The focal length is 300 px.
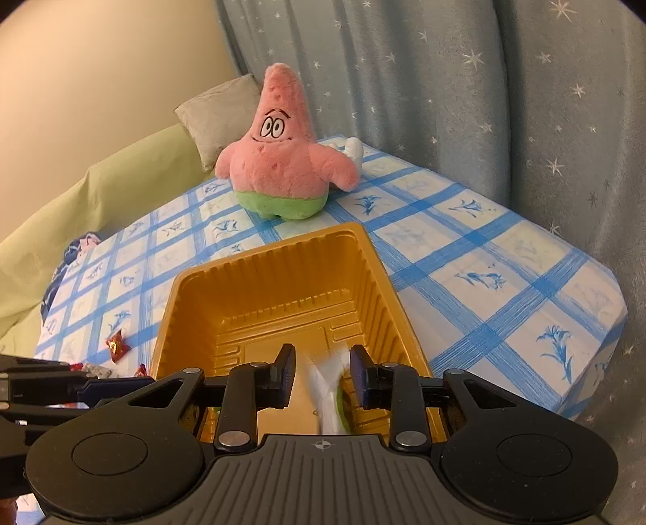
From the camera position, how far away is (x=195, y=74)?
1.263 meters

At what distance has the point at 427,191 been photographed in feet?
1.559

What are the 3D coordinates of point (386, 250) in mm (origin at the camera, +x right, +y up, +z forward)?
(82, 37, 381)

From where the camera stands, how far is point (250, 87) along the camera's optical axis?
4.199 ft

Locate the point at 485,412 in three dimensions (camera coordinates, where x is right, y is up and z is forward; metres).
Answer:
(0.040, -0.033, 0.062)

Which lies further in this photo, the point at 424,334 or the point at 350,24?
the point at 350,24

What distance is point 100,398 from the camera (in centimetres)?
13.9

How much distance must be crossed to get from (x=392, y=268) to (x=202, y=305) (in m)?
0.228

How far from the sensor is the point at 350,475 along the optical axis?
0.047 metres

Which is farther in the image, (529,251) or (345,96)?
(345,96)

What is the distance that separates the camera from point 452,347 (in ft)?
0.840

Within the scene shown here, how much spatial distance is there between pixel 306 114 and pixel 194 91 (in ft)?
4.492

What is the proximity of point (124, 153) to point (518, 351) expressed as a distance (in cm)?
171.4

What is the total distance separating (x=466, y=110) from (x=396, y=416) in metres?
0.461

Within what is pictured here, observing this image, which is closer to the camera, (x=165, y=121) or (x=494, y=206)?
(x=494, y=206)

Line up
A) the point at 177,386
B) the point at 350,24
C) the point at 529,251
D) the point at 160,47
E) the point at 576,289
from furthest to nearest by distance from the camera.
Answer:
the point at 160,47, the point at 350,24, the point at 529,251, the point at 576,289, the point at 177,386

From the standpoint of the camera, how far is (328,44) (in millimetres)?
640

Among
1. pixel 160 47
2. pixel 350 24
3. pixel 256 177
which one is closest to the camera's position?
pixel 256 177

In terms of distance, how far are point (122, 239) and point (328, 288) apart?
1.963 ft

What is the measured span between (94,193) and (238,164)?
1298 millimetres

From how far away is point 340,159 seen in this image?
0.403 m

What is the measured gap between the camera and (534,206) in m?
0.428

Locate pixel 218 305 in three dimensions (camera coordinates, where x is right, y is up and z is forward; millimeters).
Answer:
(-120, -31, 338)
